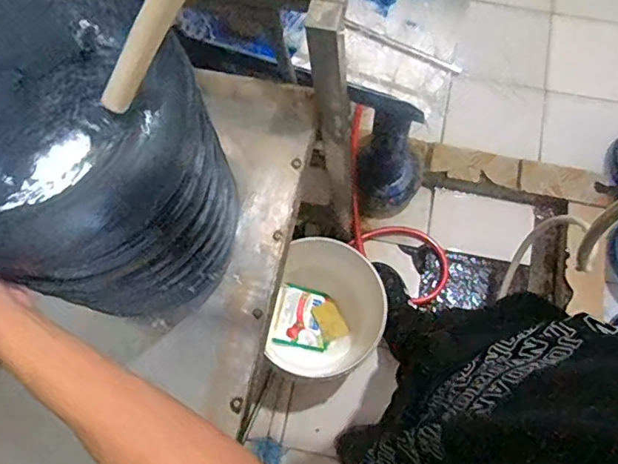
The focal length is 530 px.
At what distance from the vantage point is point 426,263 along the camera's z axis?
1.496 metres

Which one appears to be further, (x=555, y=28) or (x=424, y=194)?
(x=555, y=28)

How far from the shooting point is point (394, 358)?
139.5cm

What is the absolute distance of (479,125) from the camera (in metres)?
1.817

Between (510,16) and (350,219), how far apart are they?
0.938 metres

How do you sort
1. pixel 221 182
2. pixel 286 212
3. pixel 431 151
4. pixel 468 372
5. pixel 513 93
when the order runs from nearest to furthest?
pixel 468 372
pixel 221 182
pixel 286 212
pixel 431 151
pixel 513 93

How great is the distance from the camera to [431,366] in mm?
1386

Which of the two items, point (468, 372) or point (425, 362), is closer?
point (468, 372)

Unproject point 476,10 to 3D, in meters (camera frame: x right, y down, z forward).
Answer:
(0.565, -0.747, 1.753)

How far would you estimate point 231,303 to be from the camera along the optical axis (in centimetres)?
75.7

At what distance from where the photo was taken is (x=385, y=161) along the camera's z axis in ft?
4.688

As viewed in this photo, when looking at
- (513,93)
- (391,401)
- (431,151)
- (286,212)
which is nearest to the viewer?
(286,212)

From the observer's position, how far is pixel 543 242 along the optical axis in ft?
4.763

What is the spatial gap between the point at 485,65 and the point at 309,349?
106.2cm

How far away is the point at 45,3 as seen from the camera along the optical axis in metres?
0.515

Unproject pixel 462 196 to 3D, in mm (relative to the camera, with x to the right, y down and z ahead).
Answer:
(464, -106, 1568)

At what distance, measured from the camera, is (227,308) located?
75.2cm

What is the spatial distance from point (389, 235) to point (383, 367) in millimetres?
373

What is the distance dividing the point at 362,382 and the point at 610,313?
0.710 metres

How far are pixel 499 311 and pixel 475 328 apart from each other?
0.084 m

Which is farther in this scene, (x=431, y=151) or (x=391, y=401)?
(x=431, y=151)

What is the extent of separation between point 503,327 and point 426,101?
737mm

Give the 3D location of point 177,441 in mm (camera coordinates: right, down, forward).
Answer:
(-94, 151, 388)
